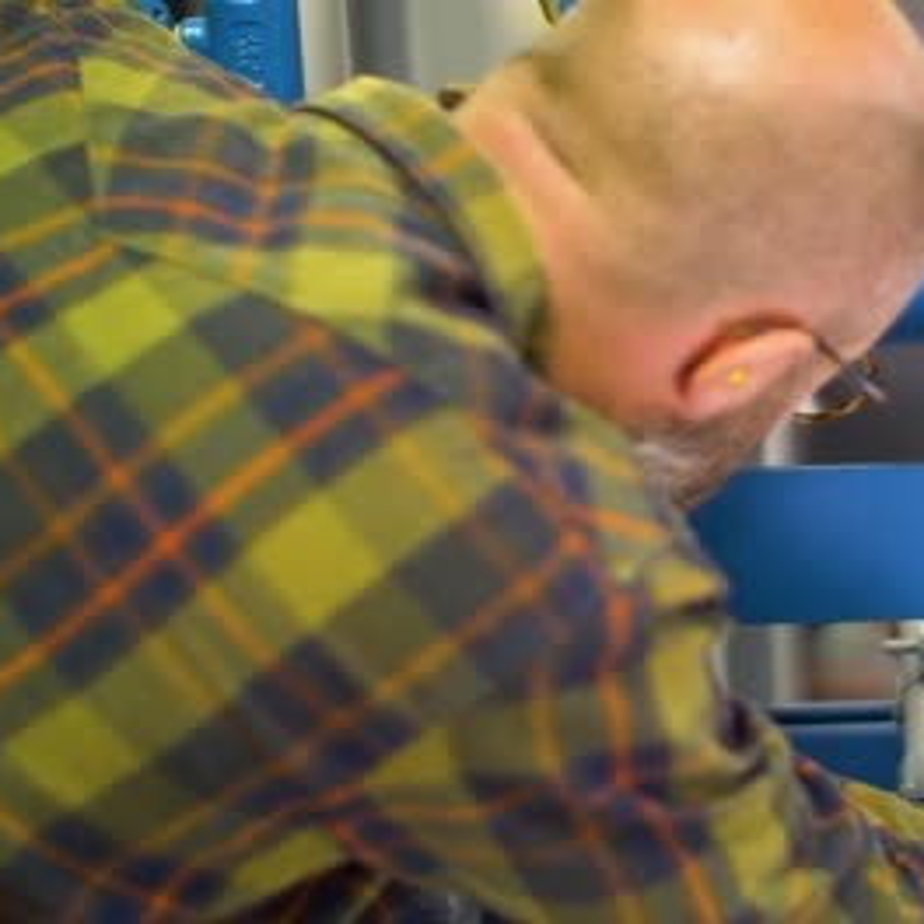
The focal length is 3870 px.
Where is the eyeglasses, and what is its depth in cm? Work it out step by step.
Pixel: (841, 386)
Endpoints: (803, 425), (873, 358)
Apparent span = sqrt((873 - 803)^2 + (425 - 358)^2) = 97 px
True span: about 5.1 cm
Distance from the camera = focal length * true span / apparent span = 3870 * 5.1 / 97 = 203.5 cm
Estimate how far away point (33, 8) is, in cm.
192.7
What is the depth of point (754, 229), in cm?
182.1
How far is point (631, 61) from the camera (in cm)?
181.9
